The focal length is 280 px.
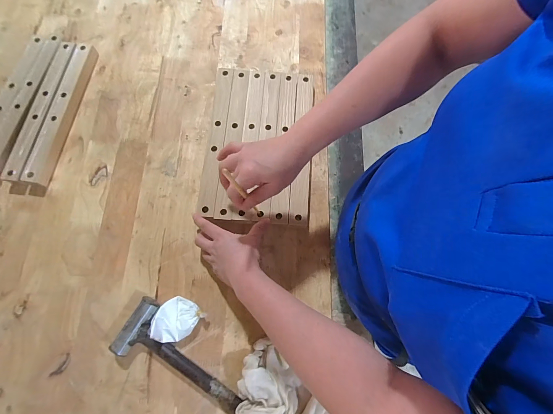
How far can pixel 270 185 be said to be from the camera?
36.5cm

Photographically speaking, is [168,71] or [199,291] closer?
[199,291]

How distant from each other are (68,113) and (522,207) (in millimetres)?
681

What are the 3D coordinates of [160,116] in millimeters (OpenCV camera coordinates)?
(-236, -185, 566)

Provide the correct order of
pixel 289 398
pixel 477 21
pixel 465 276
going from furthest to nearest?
pixel 289 398
pixel 477 21
pixel 465 276

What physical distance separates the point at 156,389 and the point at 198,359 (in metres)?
0.07

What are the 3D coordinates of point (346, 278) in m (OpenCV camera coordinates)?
(0.102, 0.105, 0.407)

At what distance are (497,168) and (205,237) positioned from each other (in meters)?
0.39

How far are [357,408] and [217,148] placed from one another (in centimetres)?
43.5

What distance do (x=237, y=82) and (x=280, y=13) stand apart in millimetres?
229

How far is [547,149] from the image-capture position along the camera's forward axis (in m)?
0.15

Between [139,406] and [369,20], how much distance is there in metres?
2.07

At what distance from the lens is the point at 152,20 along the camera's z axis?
0.63 meters

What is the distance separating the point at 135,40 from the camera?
61.8cm

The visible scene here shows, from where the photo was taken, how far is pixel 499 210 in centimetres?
16.2

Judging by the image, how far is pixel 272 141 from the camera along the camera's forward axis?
369 mm

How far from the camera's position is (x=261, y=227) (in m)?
0.46

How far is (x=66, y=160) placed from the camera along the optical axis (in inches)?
20.91

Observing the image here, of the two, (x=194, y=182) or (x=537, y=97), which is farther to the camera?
(x=194, y=182)

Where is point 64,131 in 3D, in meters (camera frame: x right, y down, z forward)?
(-0.403, -0.144, 0.531)

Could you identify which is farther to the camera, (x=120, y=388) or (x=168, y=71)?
(x=168, y=71)

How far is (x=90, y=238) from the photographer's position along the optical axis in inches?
19.40

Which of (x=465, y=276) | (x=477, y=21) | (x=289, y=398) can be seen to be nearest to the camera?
(x=465, y=276)
